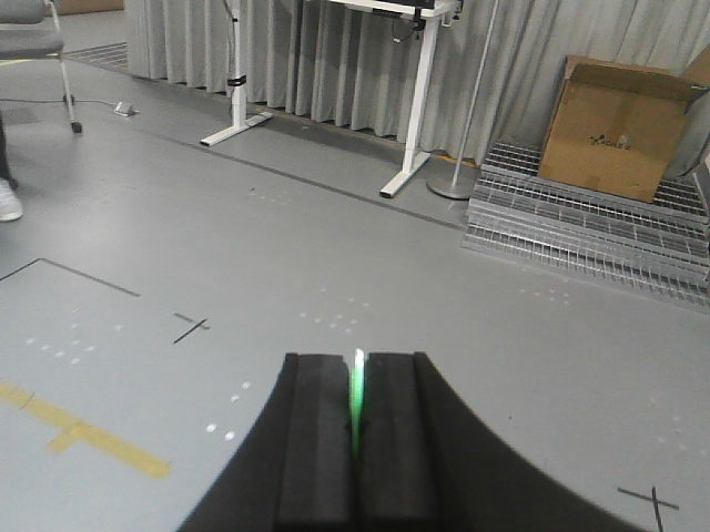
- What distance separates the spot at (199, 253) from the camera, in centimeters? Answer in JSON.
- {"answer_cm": 200.3}
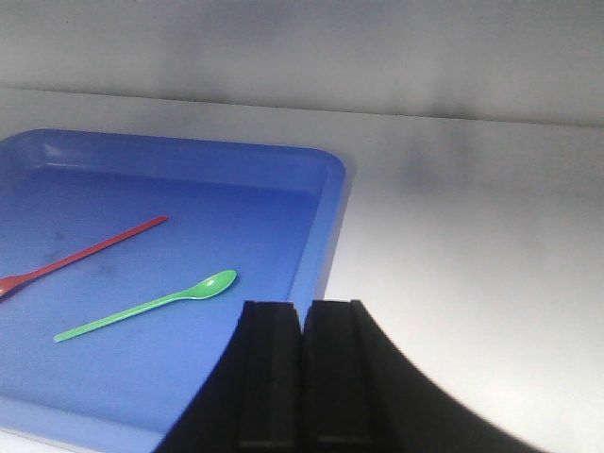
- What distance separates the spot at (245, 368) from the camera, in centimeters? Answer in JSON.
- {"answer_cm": 8.6}
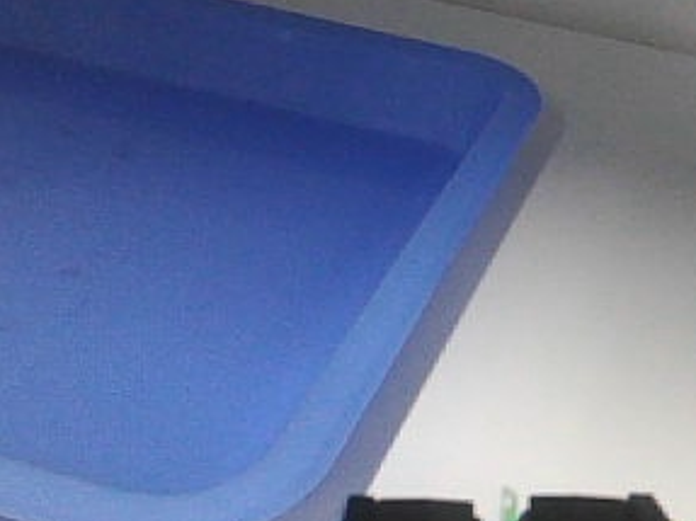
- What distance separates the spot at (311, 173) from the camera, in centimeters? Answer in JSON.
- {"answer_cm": 41.3}
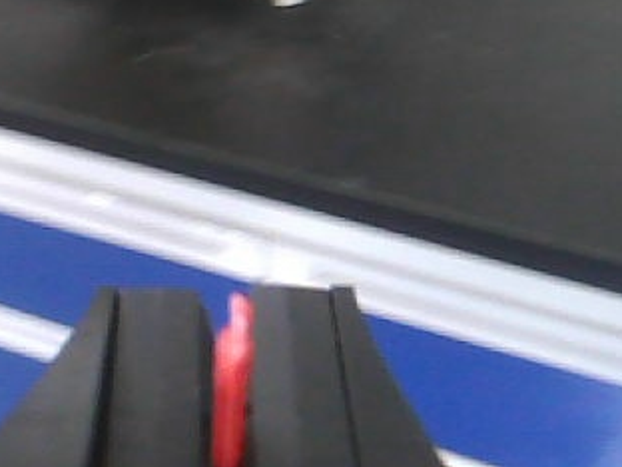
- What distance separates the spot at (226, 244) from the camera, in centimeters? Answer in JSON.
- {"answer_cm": 61.5}
